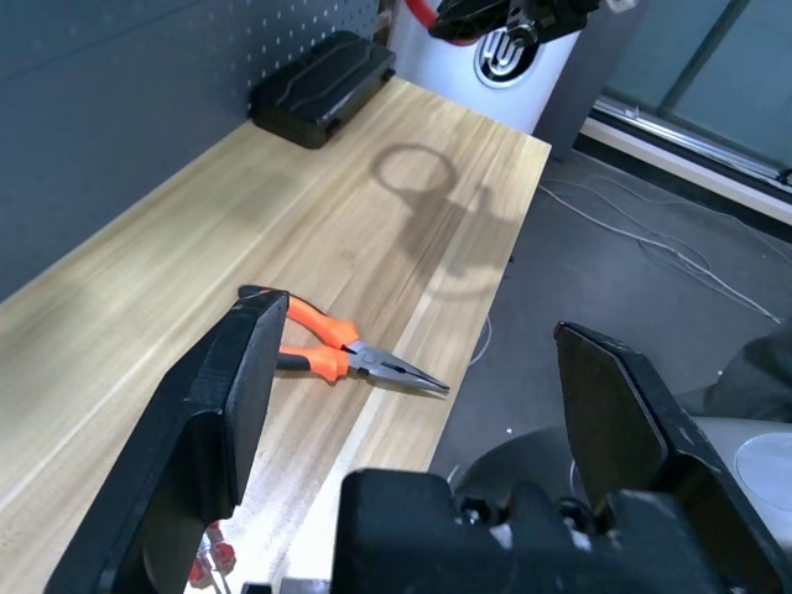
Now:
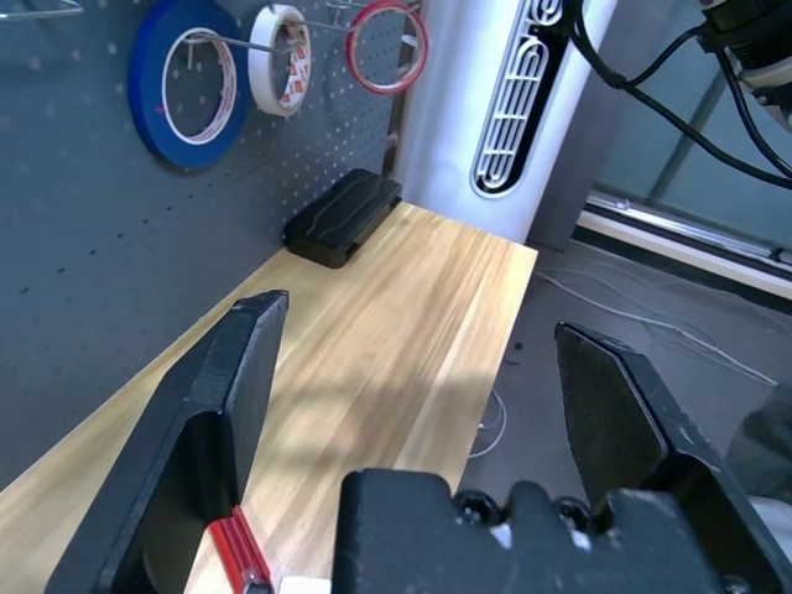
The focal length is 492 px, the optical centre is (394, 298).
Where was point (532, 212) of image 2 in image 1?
[540, 109]
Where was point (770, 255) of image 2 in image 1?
[777, 177]
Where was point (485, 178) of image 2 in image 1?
[492, 62]
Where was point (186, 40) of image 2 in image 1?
out of view
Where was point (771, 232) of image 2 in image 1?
[782, 153]
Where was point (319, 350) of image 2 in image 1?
[290, 245]
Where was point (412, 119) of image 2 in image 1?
out of view
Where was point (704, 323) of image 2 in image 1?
[700, 245]
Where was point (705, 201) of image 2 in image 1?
[720, 114]
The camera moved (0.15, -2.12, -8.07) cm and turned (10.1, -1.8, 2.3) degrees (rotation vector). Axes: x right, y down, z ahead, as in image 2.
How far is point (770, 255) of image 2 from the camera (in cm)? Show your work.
In image 1: (777, 177)
Lens distortion: small
Corrected for the turn = (777, 177) rotated by (-10.1, 1.8, -2.3) degrees = (787, 249)
Parallax in x = 787 - 770 = 17 px
Pixels from centre = 787 - 394 = 393 px
Depth = (focal length * move right - pixels from centre * move ahead) / parallax = (492 * 0.15 - 393 * (-8.07)) / 17 = (73.8 - (-3171.51)) / 17 = 3245.31 / 17 = 190.9 cm
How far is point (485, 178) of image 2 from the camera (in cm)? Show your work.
In image 1: (492, 62)
Lens distortion: small
Corrected for the turn = (492, 62) rotated by (-10.1, 1.8, -2.3) degrees = (494, 156)
Parallax in y = 156 - 178 = -22 px
Pixels from centre = 156 - 298 = -142 px
Depth = (focal length * move down - pixels from centre * move ahead) / parallax = (492 * (-2.12) - (-142) * (-8.07)) / (-22) = (-1043.04 - 1145.94) / (-22) = -2188.98 / (-22) = 99.5 cm
